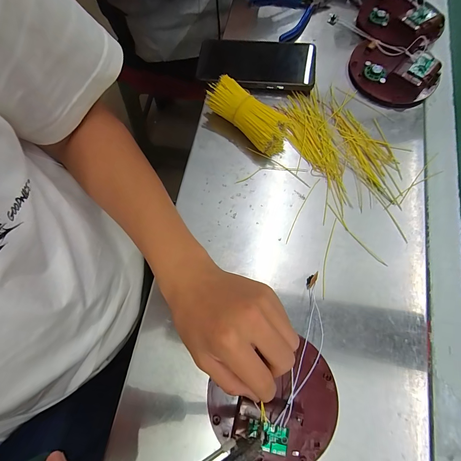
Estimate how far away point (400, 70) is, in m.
0.340
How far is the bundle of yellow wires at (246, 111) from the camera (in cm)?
33.6
